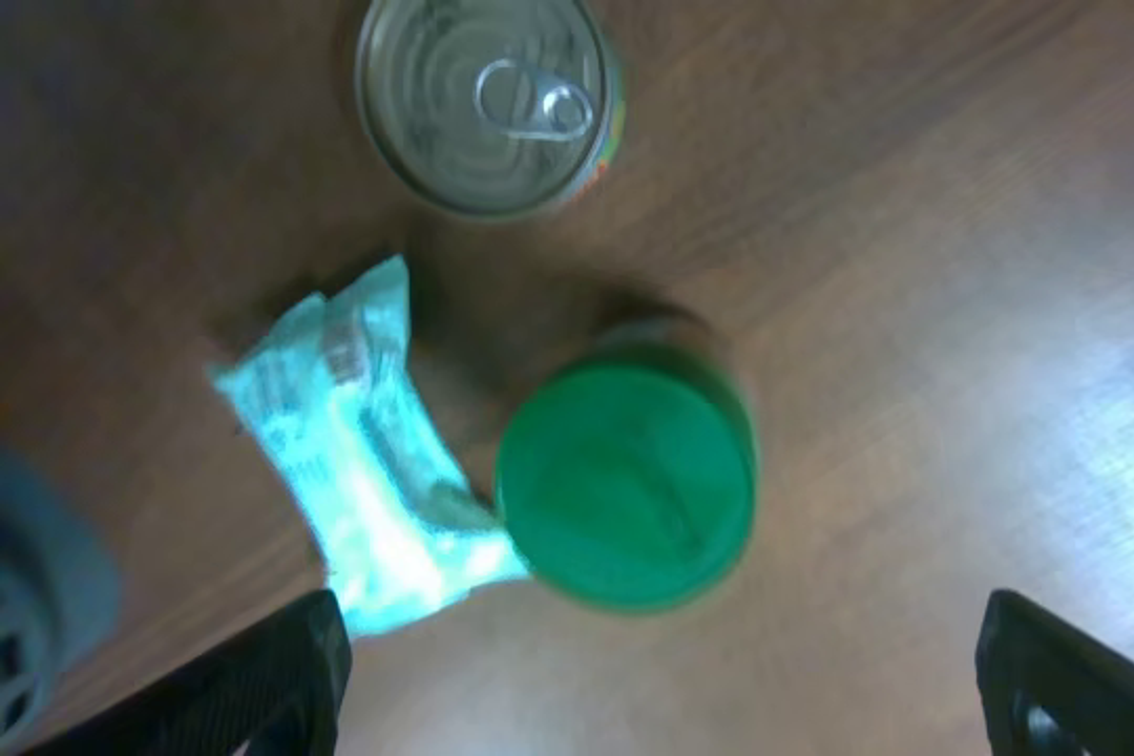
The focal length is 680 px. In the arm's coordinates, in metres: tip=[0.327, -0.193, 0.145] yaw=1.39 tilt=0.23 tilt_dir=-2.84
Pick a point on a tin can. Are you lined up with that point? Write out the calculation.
Tin can: pixel (488, 74)
Spot straight below the gripper: (698, 459)
Offset right in the image ≈ -0.066 m
Offset up in the image ≈ 0.097 m
Image right, in the arm's axes = (cos(yaw), sin(yaw)) = (cos(1.39), sin(1.39)) = (0.180, 0.984)
Image up, in the arm's axes = (-sin(yaw), cos(yaw)) = (-0.984, 0.180)
Move = offset right × image right + offset up × image up = -0.066 × (0.180, 0.984) + 0.097 × (-0.984, 0.180) = (-0.107, -0.047) m
Target = tip + move = (0.327, -0.193) + (-0.107, -0.047) = (0.220, -0.240) m
Distance to move = √((-0.107)² + (-0.047)²) = 0.117 m
Lined up (within 0.02 m)? 0.117 ≥ 0.02, so no
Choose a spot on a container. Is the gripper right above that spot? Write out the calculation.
Container: pixel (626, 450)
Spot straight below the gripper: (698, 459)
Offset right in the image ≈ -0.018 m
Offset up in the image ≈ 0.002 m
Image right, in the arm's axes = (cos(yaw), sin(yaw)) = (cos(1.39), sin(1.39)) = (0.180, 0.984)
Image up, in the arm's axes = (-sin(yaw), cos(yaw)) = (-0.984, 0.180)
Move = offset right × image right + offset up × image up = -0.018 × (0.180, 0.984) + 0.002 × (-0.984, 0.180) = (-0.005, -0.017) m
Target = tip + move = (0.327, -0.193) + (-0.005, -0.017) = (0.322, -0.210) m
Distance to move = √((-0.005)² + (-0.017)²) = 0.018 m
Lined up (within 0.02 m)? 0.018 < 0.02, so yes
